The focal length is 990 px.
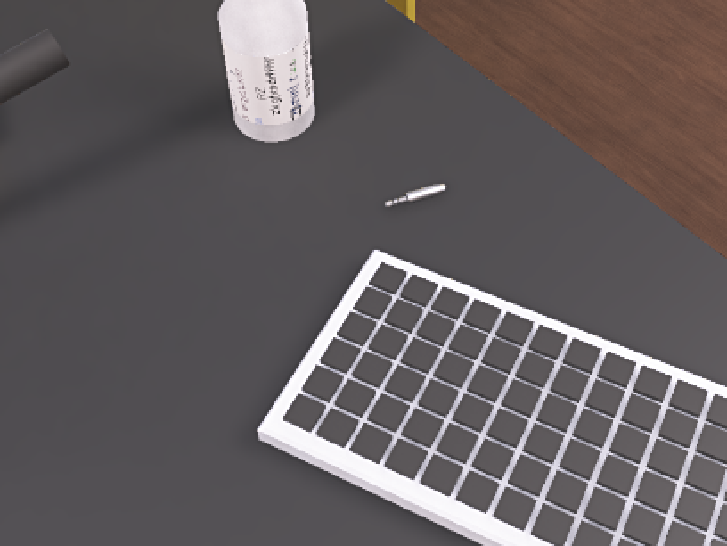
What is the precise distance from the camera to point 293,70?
605 millimetres

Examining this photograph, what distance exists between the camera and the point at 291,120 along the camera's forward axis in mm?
635

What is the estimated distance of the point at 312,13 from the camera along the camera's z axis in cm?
72.5

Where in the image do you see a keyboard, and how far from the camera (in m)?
(685, 507), 0.470 m

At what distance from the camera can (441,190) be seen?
610 mm

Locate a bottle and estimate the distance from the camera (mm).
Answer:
(266, 49), 584 mm

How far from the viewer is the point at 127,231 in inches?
23.67
